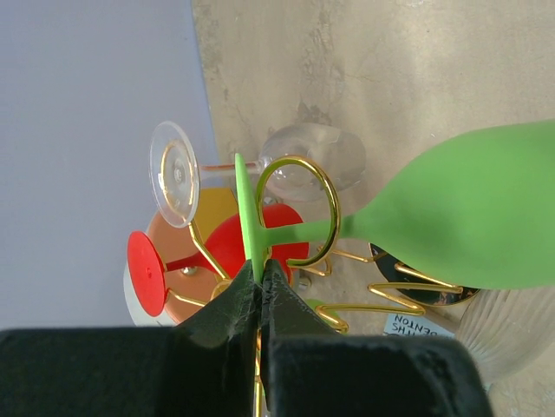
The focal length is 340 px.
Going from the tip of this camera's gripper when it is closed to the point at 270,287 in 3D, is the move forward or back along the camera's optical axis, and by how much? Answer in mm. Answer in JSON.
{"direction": "back", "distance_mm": 39}

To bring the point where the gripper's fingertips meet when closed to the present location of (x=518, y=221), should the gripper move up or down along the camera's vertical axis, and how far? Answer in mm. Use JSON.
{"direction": "up", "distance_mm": 21}

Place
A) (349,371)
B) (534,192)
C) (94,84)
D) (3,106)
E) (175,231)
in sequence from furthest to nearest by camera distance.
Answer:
(94,84) > (3,106) > (175,231) > (534,192) > (349,371)

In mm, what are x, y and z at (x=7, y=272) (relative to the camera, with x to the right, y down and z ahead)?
(-422, 93, 512)

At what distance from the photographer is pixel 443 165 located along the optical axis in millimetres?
141

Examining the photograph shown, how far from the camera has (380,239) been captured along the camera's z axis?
0.15m

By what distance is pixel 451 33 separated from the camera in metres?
0.36

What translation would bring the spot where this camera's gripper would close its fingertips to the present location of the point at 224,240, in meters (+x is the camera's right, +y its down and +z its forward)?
(-0.049, 0.003, 0.185)

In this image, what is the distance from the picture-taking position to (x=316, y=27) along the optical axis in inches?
19.39

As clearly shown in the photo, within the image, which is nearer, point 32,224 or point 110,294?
point 32,224

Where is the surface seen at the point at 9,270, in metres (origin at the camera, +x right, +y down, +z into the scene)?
(-0.421, 0.091, 0.514)

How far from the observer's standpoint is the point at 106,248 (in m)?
0.60

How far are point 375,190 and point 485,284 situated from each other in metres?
0.32

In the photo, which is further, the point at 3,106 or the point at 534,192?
the point at 3,106

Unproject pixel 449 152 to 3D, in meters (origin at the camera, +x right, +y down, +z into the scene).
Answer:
(0.072, -0.025, 0.144)

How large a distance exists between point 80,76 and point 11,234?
296mm

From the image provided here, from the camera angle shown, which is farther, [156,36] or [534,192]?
[156,36]

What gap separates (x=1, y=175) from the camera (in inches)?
20.48

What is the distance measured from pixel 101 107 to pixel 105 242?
0.25m

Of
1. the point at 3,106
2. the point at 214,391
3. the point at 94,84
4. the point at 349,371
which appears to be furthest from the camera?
the point at 94,84

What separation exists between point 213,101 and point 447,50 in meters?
0.48

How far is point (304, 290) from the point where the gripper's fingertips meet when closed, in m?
0.46

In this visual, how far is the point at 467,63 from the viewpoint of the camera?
35.5 cm

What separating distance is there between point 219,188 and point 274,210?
193 millimetres

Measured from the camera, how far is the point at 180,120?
2.354 ft

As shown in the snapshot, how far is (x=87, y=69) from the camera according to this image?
61.3 centimetres

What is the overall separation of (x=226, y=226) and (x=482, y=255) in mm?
254
